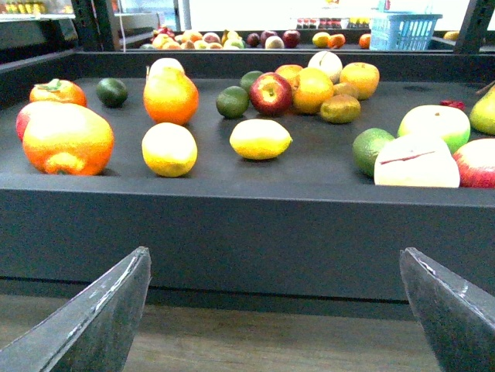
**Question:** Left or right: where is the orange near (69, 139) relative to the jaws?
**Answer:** Left.

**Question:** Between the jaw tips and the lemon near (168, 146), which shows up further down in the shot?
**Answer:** In the shot, the jaw tips appear further down.

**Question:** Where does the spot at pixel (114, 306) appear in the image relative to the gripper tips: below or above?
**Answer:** The spot at pixel (114, 306) appears below the gripper tips in the image.

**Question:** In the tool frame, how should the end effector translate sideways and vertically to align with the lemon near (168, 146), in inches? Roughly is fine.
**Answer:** It's 4 in to the left and 3 in down in the gripper's frame.

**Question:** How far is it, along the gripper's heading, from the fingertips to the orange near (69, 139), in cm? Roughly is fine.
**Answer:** Around 24 cm forward.

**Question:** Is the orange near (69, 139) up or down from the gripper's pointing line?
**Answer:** Shift down.

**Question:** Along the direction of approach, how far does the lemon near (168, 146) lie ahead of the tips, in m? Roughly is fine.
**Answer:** 0.26 m along the approach axis.

